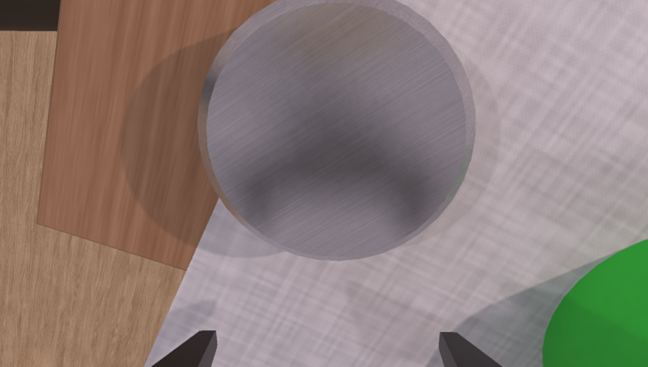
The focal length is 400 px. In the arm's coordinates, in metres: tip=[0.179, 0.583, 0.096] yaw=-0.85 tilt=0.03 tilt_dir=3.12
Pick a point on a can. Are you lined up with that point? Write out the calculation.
Can: pixel (336, 126)
Spot straight below the gripper: (331, 225)
Gap right in the image ≈ 0.001 m
Gap up in the image ≈ 0.050 m
Image right, in the arm's axes = (cos(yaw), sin(yaw)) = (cos(-0.85), sin(-0.85)) = (0.660, -0.751)
Image up, in the arm's axes = (-sin(yaw), cos(yaw)) = (0.751, 0.660)
Move = gap right * image right + gap up * image up = 0.001 * (0.660, -0.751) + 0.050 * (0.751, 0.660) = (0.038, 0.032) m
Target = tip + move = (0.179, 0.583) + (0.038, 0.032) = (0.217, 0.615) m
Distance to move = sqrt(0.038^2 + 0.032^2) = 0.050 m
Lined up (within 0.02 m)? 0.050 >= 0.02, so no
